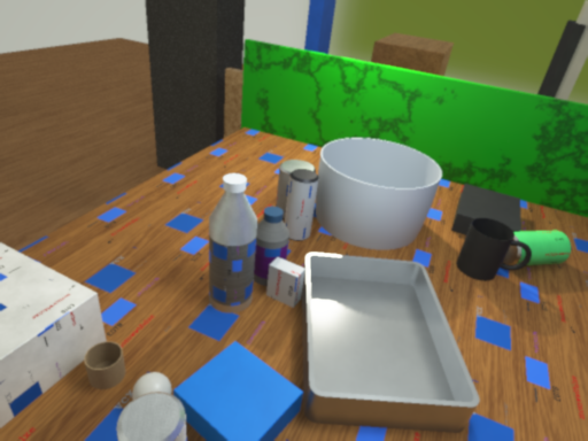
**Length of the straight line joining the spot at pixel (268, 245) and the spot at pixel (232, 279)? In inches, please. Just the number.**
3.3

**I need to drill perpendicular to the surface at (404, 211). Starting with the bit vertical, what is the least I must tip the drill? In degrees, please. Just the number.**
88

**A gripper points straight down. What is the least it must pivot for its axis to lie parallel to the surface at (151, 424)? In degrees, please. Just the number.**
90

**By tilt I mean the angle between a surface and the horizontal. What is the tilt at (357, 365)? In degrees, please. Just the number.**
0

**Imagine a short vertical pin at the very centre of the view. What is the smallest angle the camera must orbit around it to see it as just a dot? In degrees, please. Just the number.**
58

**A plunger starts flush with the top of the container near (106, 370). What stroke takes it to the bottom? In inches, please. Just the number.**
1.3

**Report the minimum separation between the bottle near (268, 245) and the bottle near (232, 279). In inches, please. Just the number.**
0.9

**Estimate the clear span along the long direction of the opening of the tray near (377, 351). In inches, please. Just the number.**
10.2

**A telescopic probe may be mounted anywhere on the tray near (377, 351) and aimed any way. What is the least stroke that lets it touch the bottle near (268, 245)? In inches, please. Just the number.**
1.2

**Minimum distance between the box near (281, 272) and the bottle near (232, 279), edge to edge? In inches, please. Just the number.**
0.9

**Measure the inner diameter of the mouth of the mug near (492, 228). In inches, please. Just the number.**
2.8

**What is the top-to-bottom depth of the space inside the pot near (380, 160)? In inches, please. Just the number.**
5.4

